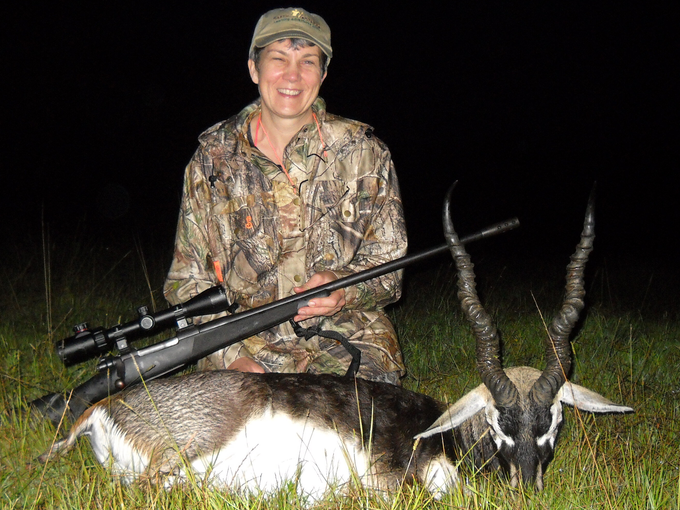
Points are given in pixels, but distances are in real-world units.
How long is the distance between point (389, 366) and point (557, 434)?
1341 mm

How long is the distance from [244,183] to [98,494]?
7.73ft

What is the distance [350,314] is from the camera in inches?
177

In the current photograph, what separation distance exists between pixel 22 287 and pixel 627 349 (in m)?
6.02

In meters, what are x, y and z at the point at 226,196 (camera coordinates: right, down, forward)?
(-0.78, -0.41, 4.48)

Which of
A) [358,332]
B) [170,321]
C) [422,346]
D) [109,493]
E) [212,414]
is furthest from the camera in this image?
[422,346]

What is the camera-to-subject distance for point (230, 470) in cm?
300

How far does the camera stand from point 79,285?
6931mm

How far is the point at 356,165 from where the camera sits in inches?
179

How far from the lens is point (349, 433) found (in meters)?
3.13

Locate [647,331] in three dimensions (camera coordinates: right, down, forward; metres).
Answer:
(2.99, 0.75, 6.43)

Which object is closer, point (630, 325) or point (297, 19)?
point (297, 19)

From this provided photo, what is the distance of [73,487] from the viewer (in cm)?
290

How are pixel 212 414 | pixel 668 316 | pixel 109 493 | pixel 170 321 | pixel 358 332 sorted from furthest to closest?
pixel 668 316, pixel 358 332, pixel 170 321, pixel 212 414, pixel 109 493

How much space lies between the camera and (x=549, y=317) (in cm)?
724

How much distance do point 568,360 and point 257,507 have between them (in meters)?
1.58

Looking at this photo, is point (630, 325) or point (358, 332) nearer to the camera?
point (358, 332)

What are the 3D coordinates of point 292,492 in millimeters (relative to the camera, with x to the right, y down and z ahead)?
(-206, 1030, 2803)

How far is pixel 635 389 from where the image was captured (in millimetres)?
4583

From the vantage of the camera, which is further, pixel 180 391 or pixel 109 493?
pixel 180 391

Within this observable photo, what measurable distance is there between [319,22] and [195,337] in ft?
7.53

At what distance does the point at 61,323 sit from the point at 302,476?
3.37 m

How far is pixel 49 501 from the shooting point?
2809 mm
